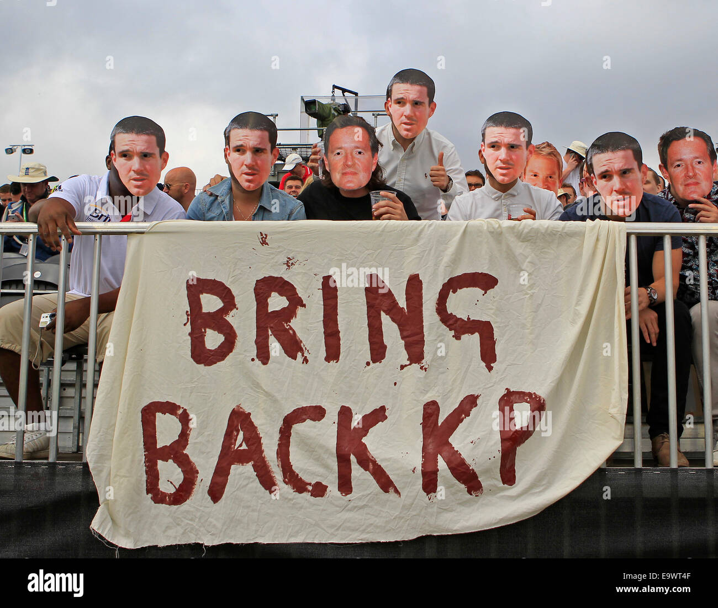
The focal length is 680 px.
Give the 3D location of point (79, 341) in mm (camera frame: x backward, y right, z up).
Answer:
(-3607, -1472, -199)

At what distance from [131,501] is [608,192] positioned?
285cm

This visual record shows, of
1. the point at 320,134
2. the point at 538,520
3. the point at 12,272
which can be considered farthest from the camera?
the point at 320,134

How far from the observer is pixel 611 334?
307 cm

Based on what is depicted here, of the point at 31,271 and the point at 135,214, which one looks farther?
the point at 135,214

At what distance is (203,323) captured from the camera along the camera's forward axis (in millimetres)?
3088

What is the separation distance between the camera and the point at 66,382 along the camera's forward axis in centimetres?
434

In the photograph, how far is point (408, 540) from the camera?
115 inches

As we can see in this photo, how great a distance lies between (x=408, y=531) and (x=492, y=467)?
1.48 ft

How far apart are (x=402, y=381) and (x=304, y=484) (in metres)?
0.62

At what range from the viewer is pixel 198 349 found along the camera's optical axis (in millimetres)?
3072

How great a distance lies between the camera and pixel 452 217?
4.15 metres

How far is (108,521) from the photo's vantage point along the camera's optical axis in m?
2.95

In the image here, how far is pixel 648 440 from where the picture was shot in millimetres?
3510

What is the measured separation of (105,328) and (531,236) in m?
2.25

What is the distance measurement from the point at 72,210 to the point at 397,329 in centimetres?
182

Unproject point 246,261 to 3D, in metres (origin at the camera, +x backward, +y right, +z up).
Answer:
(-3.14, -0.52, 0.20)

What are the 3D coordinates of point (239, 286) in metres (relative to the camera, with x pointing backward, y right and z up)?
(-3.12, -0.54, 0.08)

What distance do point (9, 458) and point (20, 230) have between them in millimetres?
1112

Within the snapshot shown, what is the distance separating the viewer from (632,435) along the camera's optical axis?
11.1 feet

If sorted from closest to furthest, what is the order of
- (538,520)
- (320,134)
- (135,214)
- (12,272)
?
(538,520)
(135,214)
(12,272)
(320,134)

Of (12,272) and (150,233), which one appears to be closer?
(150,233)

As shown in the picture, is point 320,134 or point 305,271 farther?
point 320,134
